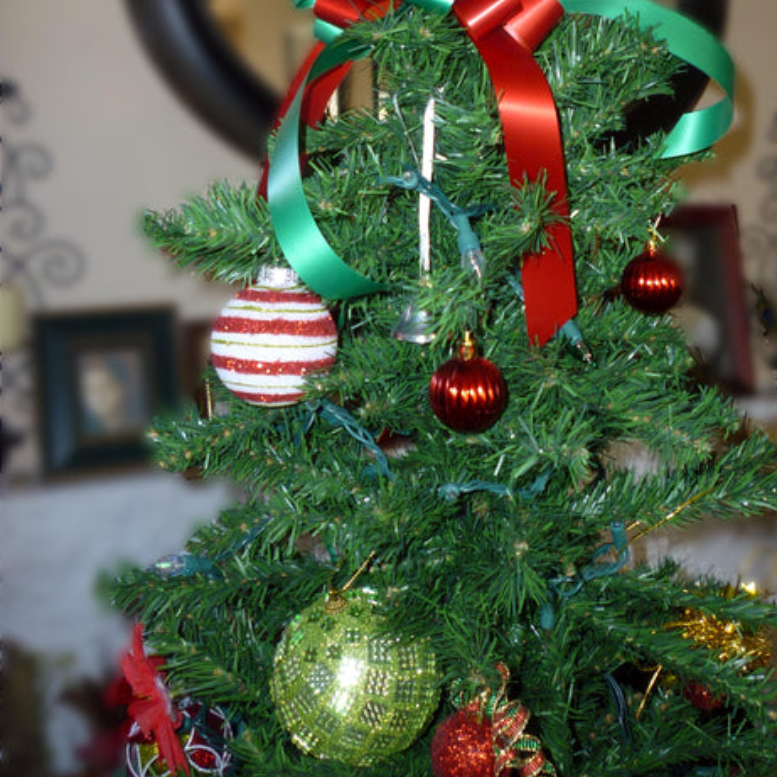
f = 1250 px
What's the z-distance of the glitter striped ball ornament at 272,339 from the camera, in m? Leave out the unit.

0.718

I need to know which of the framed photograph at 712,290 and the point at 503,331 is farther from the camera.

framed photograph at 712,290

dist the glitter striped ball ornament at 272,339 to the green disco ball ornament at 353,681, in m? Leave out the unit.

0.198

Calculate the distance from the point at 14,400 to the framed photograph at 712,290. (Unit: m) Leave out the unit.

0.924

